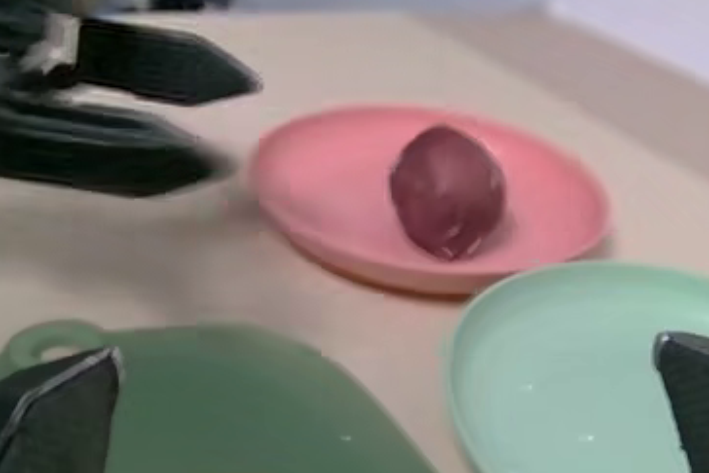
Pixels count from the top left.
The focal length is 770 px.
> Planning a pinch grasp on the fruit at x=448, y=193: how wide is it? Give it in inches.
2.3
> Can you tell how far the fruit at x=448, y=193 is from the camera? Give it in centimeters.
37.2
